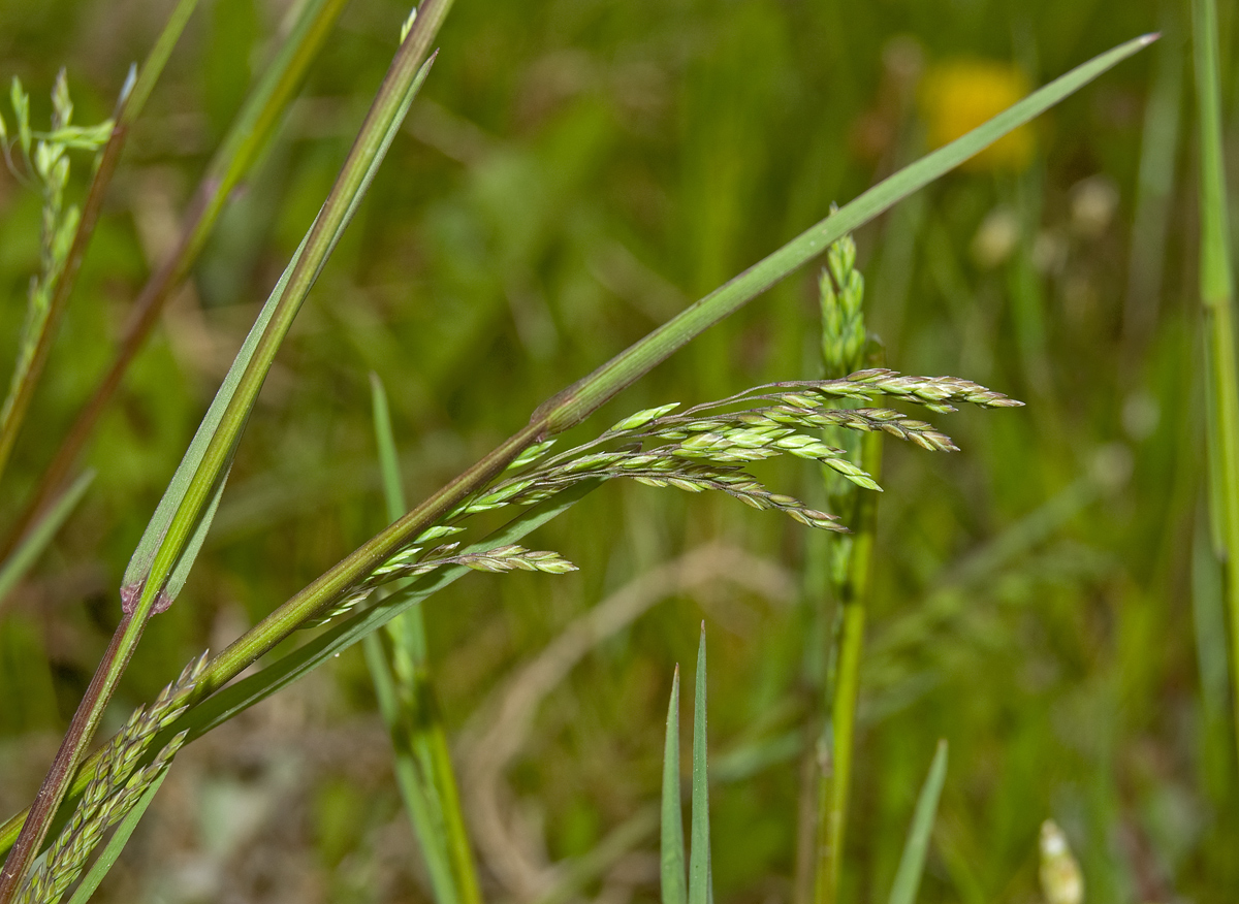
Tell me how far into the scene the slender green leaf seen at (813, 243) sits, measured from the camera. Measure in meters. Roughly is fine.
0.10 m.

What's the camera depth reading for the pale green floret seen at (642, 419), in meters? Roughly is fine.
0.10 m.

Give me the direct distance from the slender green leaf seen at (813, 243) to pixel (843, 685). Measure in meters. Roughly is fine.
0.03 m.

